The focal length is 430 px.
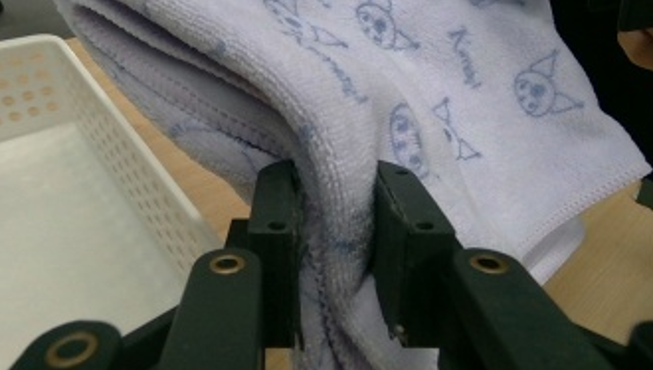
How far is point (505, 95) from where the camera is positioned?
18.1 cm

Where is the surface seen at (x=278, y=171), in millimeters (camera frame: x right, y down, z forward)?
(-11, -3, 97)

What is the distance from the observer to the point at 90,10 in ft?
0.320

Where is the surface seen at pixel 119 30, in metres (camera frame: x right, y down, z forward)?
(-0.049, -0.037, 0.097)

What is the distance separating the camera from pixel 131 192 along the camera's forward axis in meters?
0.301

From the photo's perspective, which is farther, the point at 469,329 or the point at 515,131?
the point at 515,131

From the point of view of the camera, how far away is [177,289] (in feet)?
0.925

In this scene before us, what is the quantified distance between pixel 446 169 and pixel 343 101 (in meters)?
0.045

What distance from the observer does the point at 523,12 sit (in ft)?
0.634

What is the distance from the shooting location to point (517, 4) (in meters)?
0.193

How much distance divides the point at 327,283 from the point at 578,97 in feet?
0.516

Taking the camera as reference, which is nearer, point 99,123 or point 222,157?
point 222,157

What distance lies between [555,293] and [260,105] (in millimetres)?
330

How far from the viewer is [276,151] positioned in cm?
10.4

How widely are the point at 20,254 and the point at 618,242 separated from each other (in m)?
0.482

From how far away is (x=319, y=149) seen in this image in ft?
0.283

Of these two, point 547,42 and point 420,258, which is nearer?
point 420,258

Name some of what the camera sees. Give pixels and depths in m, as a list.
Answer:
- basket (18, 222): 0.291 m
